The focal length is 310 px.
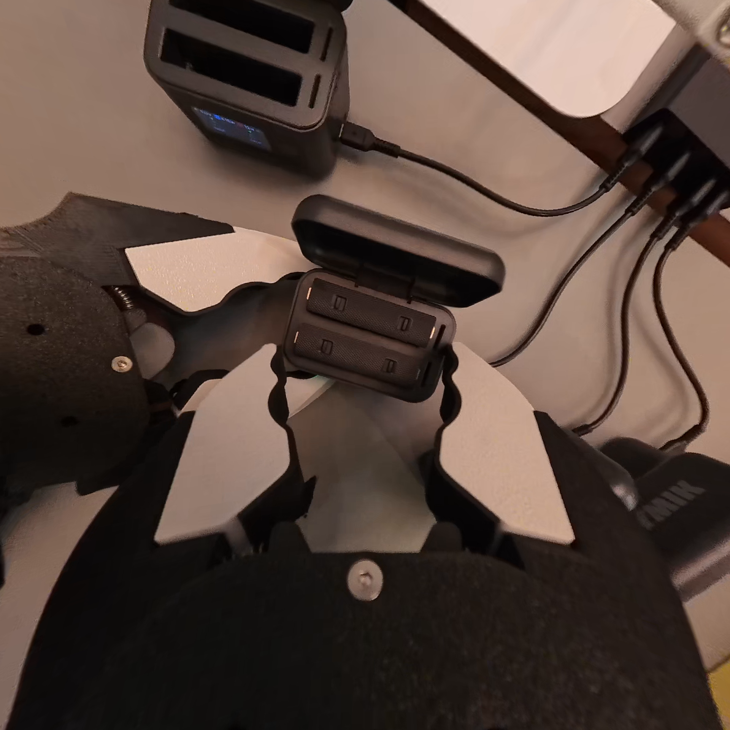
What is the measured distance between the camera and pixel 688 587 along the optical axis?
11.8 cm

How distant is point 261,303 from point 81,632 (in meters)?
0.162

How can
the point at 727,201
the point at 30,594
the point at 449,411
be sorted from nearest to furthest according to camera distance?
the point at 449,411, the point at 727,201, the point at 30,594

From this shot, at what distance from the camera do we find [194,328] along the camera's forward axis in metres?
0.190

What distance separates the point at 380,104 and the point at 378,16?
4.1 cm

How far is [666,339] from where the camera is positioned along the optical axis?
0.193m

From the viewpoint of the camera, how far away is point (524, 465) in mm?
73

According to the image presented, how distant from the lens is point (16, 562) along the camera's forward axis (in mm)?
214

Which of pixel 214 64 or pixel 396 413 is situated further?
pixel 396 413

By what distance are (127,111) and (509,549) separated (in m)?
0.261

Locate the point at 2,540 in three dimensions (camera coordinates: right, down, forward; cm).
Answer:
(-25.0, 12.1, 21.1)

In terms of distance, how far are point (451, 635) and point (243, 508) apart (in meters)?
0.043

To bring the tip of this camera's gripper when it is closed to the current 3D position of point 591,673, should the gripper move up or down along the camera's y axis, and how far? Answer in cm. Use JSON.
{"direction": "down", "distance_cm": 4.9}

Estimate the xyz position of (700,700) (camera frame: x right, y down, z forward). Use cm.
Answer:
(4.5, 4.5, 4.1)

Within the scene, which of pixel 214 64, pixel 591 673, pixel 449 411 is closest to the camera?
pixel 591 673

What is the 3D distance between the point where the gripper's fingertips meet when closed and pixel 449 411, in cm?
5.6

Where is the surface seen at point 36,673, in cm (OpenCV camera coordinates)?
(-4.6, 4.4, 4.3)

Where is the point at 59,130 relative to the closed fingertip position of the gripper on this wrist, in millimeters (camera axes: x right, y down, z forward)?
(-170, -122, 26)

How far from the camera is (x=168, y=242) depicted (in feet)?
0.374

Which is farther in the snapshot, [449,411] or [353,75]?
[353,75]

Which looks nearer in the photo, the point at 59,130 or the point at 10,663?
the point at 59,130

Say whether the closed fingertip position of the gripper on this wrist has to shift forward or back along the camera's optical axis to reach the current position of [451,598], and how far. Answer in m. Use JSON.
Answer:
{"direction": "back", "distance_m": 0.097}

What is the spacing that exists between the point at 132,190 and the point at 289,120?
0.113m

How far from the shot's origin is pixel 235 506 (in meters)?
0.064

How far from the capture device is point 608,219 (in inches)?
7.15

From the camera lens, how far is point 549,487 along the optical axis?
0.068 metres
